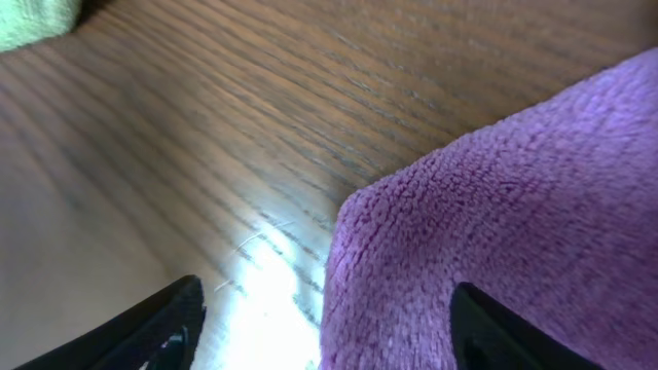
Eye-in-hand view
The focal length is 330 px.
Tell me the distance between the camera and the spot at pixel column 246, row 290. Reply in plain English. I'd estimate 0.149 m.
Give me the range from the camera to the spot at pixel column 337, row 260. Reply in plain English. About 0.131 m.
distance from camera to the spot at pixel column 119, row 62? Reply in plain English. Its depth is about 0.170 m.
